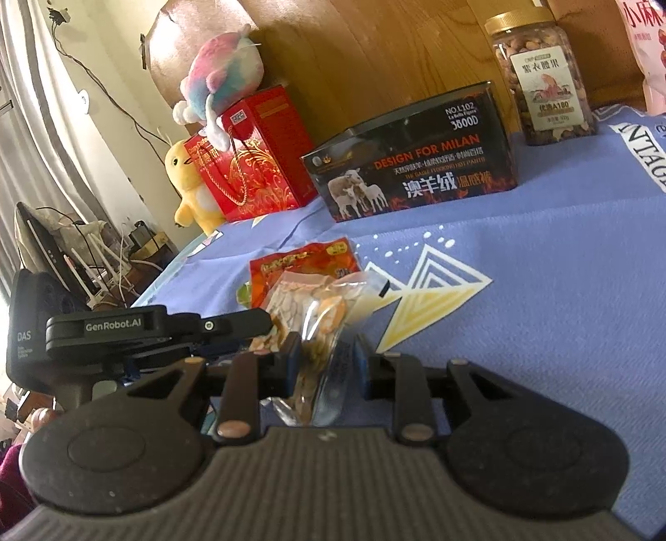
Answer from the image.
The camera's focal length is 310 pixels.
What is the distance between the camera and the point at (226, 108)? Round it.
41 cm, roughly.
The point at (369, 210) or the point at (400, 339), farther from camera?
The point at (369, 210) is further away.
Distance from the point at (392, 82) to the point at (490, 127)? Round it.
approx 26 cm
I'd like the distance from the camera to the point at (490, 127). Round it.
19 cm, roughly.
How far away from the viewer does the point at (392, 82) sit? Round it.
About 39 cm.
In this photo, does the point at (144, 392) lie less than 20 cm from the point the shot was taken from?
Yep.
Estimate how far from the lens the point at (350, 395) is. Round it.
The depth is 13 cm.
